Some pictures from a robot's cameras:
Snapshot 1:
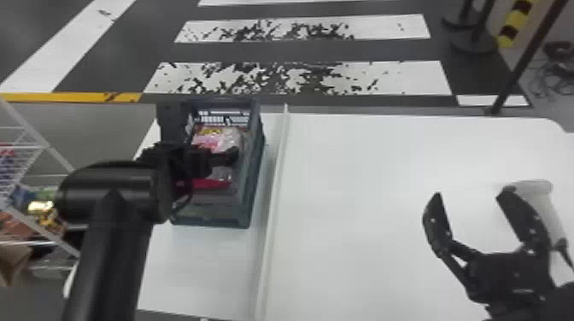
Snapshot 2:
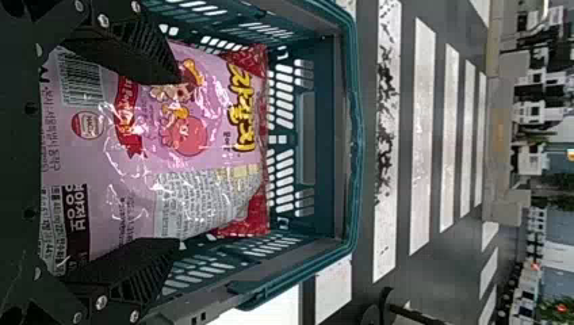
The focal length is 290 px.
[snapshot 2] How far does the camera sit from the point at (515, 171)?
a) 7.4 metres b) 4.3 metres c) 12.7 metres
a
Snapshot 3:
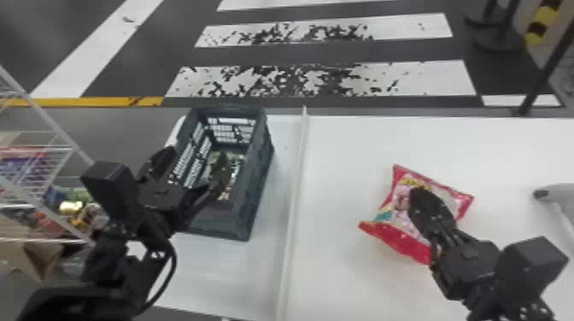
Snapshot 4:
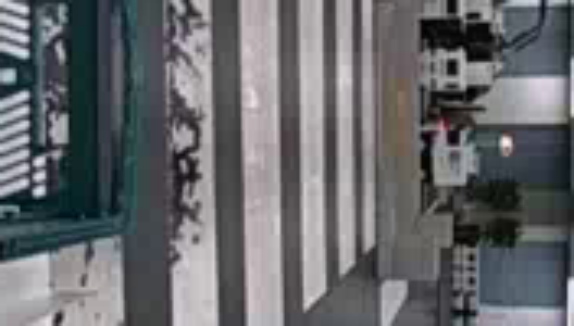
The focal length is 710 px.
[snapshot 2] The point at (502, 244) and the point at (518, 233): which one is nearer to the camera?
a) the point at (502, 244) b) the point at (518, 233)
a
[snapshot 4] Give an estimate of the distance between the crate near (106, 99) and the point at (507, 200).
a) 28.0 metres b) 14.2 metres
b
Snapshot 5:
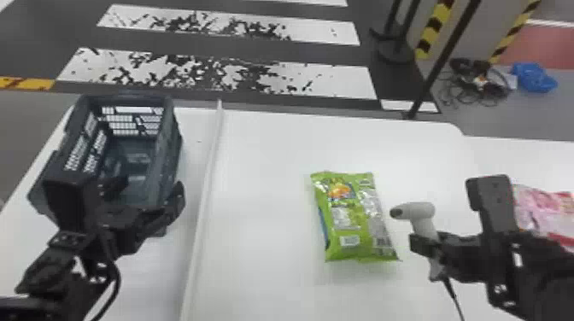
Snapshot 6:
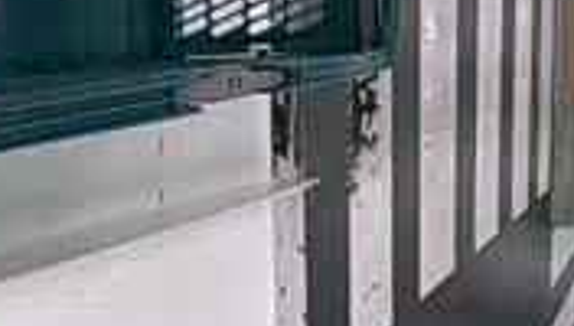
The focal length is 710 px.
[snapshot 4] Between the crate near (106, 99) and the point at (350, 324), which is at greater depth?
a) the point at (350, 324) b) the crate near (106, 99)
a
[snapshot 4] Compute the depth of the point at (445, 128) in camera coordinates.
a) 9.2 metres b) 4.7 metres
a
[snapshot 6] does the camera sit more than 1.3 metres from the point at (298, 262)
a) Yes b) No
a
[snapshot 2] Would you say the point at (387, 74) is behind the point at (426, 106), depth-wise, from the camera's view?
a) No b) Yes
a
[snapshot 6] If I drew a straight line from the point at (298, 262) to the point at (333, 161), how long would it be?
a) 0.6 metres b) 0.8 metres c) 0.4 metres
c
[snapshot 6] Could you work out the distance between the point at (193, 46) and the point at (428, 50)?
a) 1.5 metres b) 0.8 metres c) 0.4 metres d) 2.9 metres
d
